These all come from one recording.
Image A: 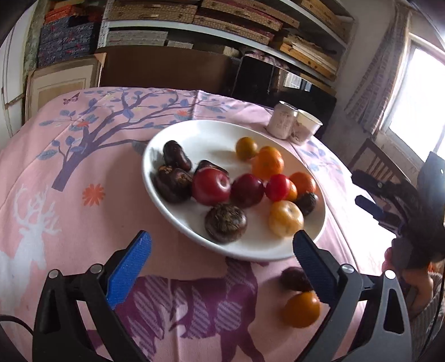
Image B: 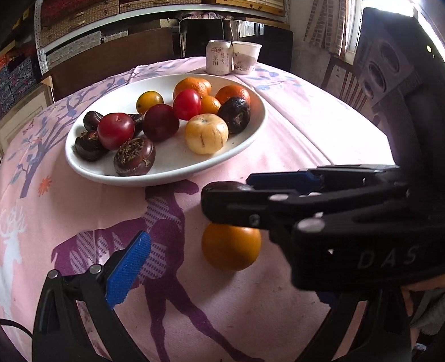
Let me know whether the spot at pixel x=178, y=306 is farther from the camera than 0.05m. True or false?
True
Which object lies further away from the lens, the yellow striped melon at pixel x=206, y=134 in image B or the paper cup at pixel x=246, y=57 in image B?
paper cup
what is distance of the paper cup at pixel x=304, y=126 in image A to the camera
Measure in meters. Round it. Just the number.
0.40
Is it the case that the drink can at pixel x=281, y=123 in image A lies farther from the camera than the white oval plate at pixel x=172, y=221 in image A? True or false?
True
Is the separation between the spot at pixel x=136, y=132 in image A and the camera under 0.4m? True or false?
True
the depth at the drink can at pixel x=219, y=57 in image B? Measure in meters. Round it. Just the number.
0.34
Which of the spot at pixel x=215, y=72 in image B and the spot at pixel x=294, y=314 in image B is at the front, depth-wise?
spot at pixel x=294, y=314 in image B
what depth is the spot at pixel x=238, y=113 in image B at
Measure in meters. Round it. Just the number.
0.17
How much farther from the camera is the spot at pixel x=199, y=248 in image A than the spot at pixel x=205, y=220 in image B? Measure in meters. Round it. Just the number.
0.03
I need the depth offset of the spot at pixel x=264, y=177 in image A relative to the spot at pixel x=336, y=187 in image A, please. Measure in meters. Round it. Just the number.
-0.08
